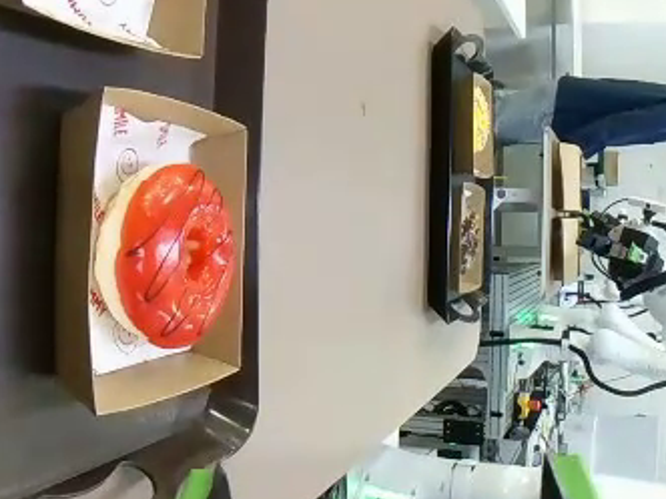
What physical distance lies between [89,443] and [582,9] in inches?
176.82

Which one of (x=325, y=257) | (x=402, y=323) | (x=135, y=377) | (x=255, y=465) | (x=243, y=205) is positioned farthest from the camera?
(x=402, y=323)

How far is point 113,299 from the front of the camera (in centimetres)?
33.4

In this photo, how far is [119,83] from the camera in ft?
1.179

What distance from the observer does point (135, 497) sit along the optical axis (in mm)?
366

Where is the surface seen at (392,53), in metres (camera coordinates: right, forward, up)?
(0.061, 0.756, 0.210)

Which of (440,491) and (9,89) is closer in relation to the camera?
(9,89)

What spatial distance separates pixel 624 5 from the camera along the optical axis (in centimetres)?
406.6

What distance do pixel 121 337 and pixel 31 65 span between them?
0.138 m

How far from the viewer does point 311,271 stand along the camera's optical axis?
1.953ft

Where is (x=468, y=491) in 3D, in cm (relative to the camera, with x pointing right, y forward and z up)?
(20.5, 107.0, -37.7)

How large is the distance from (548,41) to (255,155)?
13.580 ft

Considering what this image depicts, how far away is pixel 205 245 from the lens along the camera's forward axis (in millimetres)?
371

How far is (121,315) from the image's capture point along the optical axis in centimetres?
33.7

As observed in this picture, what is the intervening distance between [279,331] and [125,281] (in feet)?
0.736

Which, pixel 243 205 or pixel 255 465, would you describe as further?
pixel 255 465

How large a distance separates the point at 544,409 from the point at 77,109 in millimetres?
2960

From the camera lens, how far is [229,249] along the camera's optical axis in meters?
0.391

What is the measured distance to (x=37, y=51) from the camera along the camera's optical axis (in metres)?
0.305

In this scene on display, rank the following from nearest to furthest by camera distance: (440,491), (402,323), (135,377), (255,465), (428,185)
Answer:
(135,377), (255,465), (402,323), (428,185), (440,491)

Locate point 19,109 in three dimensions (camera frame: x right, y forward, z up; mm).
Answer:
(-140, 298, 61)

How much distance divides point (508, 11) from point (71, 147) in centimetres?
138.2

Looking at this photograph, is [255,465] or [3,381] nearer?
[3,381]
